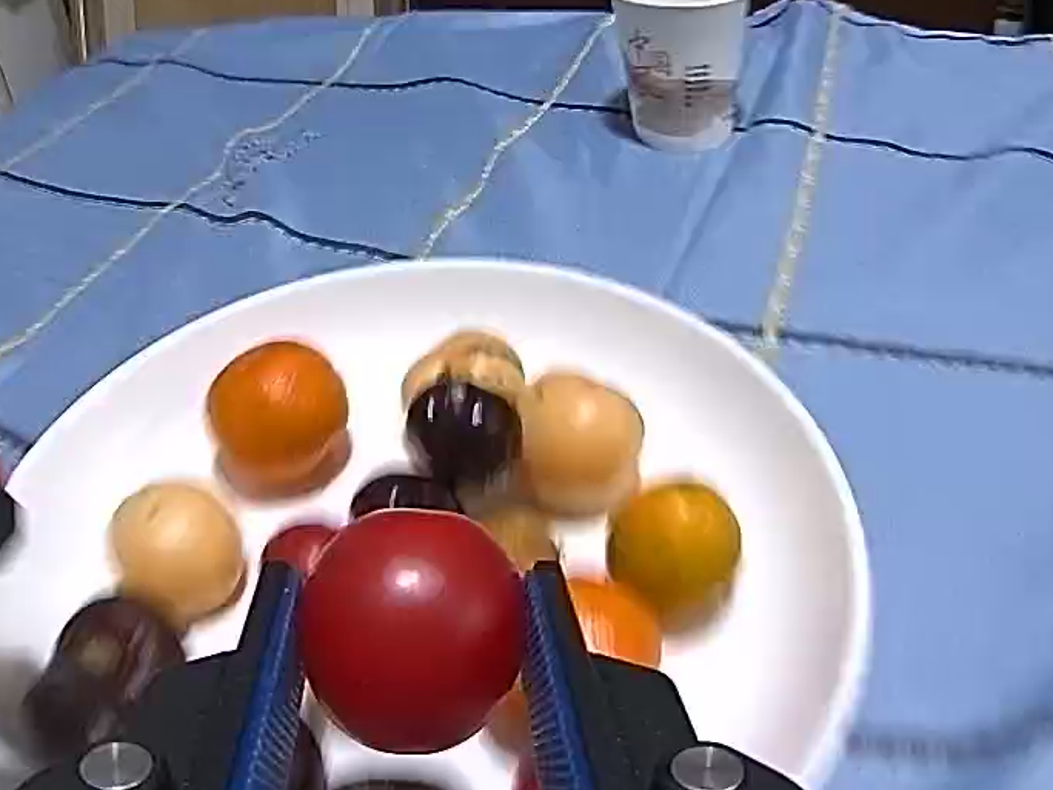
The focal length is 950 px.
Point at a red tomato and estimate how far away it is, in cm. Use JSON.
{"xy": [411, 610], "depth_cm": 10.9}
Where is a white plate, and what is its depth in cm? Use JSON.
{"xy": [772, 673], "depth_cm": 21.7}
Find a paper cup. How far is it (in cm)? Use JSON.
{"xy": [678, 13], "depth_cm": 40.8}
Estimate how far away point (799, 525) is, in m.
0.242
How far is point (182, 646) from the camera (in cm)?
24.4
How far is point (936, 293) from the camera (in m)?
0.347
